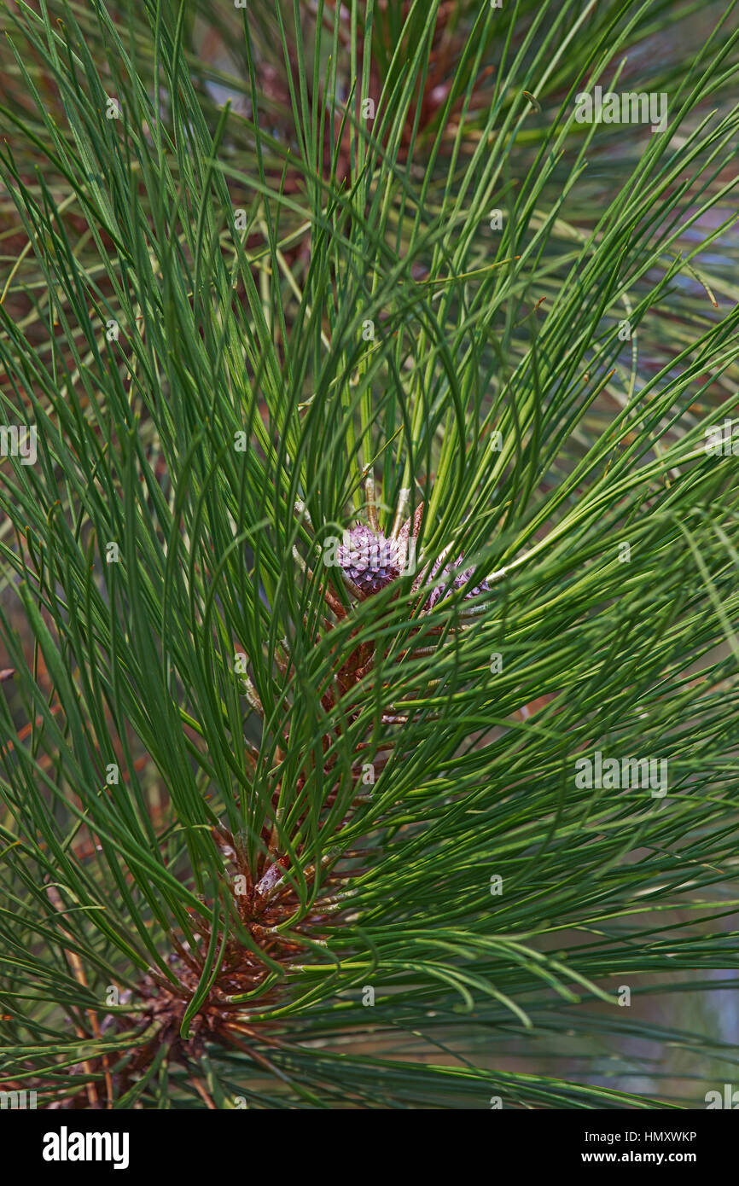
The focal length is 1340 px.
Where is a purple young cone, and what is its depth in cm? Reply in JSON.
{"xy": [368, 559], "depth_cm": 40.7}
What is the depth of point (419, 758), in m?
0.397
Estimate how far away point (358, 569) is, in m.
0.407
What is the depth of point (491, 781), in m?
0.397
